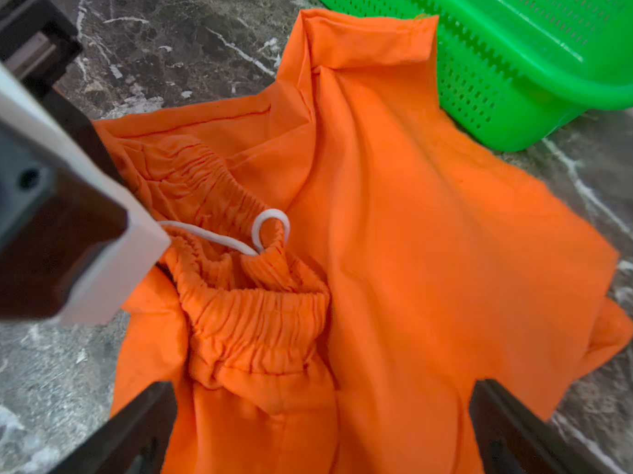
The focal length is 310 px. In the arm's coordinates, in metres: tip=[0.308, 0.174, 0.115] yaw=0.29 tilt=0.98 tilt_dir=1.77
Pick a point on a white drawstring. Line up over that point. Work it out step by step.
White drawstring: pixel (272, 214)
Where the gripper would land: (300, 403)
Offset right in the image ≈ -0.024 m
Offset up in the image ≈ 0.103 m
Image right, in the arm's axes = (cos(yaw), sin(yaw)) = (cos(0.29), sin(0.29)) = (0.958, 0.286)
Image up, in the arm's axes = (-sin(yaw), cos(yaw)) = (-0.286, 0.958)
Move = offset right · image right + offset up · image up = -0.024 · (0.958, 0.286) + 0.103 · (-0.286, 0.958) = (-0.052, 0.092) m
Goal = tip + move = (0.308, 0.174) + (-0.052, 0.092) = (0.256, 0.266) m
Length of the move = √((-0.052)² + 0.092²) = 0.106 m
Lined up before moving (within 0.02 m)? 0.106 ≥ 0.02, so no
